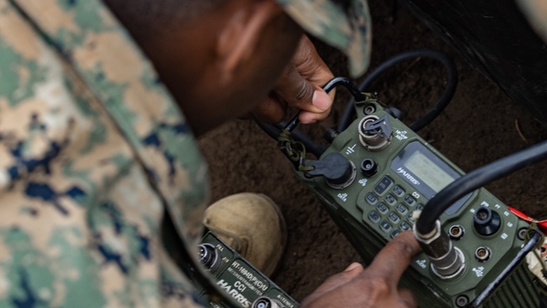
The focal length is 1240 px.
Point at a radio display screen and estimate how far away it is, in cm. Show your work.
Pixel: (426, 172)
Edges: (399, 153), (465, 202)
Span in the image = √((465 - 399)² + (202 - 153)²) = 82 px
True span ≈ 6.7 cm
Distance = focal length × true span / span in the image = 1240 × 6.7 / 82 = 101.3 cm
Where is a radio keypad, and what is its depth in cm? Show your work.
Pixel: (390, 206)
Edges: (378, 181), (405, 230)
Span in the image = √((405 - 378)² + (230 - 181)²) = 56 px
True span ≈ 4.4 cm
Distance = focal length × true span / span in the image = 1240 × 4.4 / 56 = 97.4 cm
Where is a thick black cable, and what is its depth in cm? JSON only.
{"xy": [488, 177], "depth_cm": 86.2}
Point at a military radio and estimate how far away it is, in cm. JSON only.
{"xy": [452, 254], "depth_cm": 94.9}
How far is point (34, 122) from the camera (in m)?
0.727
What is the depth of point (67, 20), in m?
0.735
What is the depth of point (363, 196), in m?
1.006
